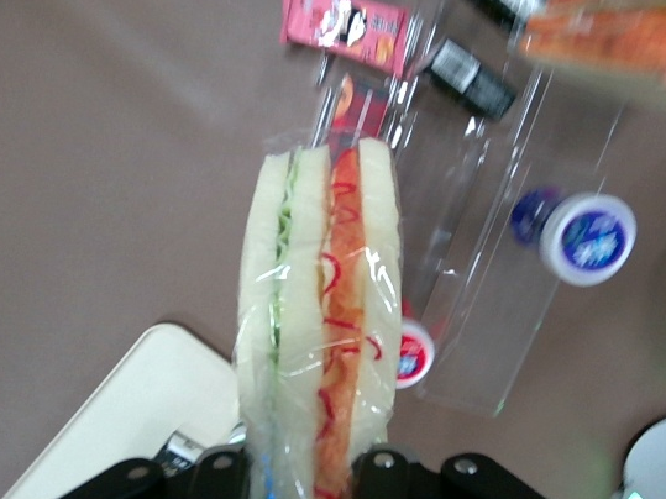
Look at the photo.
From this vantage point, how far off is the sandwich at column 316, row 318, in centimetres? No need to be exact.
13 cm
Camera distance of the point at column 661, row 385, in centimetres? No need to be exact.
58 cm
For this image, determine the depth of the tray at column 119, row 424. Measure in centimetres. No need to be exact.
59 cm
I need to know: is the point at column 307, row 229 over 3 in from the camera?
yes
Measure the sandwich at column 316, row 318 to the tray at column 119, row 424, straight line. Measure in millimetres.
564 mm
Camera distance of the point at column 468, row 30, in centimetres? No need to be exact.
48 cm
